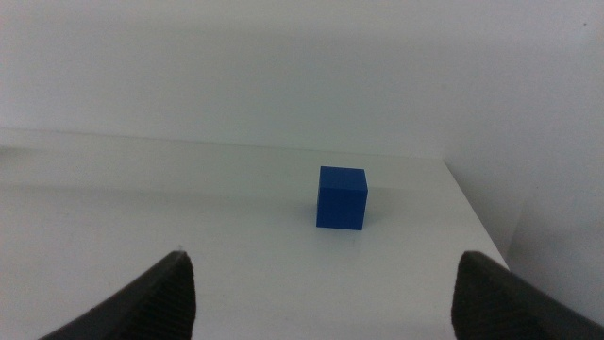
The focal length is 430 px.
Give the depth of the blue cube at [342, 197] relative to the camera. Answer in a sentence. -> From where the picture was taken, the blue cube at [342, 197] is about 44.1 cm away.
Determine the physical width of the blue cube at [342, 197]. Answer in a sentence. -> The blue cube at [342, 197] measures 4.9 cm across.
